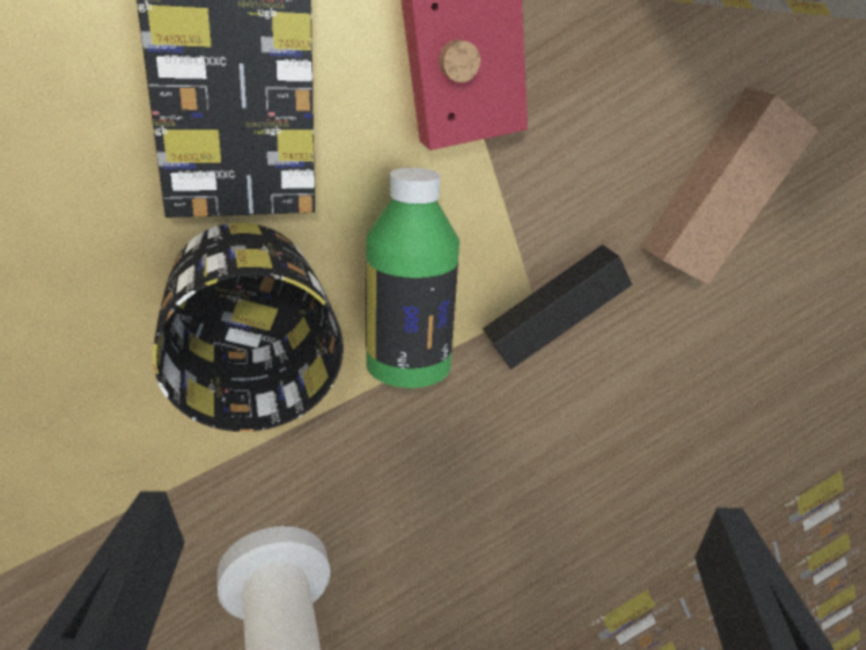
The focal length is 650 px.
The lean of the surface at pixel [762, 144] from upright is 90°.
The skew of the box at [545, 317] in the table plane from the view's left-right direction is 31°.
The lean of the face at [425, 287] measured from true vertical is 89°.
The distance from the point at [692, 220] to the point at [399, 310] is 228 millimeters.
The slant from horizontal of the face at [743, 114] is 90°.
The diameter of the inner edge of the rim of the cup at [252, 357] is 95 millimeters.
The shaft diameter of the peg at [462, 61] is 21 millimeters.
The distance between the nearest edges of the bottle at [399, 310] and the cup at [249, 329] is 28 millimeters.
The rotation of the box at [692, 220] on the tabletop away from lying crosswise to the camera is 60°.
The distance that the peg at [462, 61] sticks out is 10 millimeters.
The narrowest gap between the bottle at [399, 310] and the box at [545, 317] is 36 millimeters.
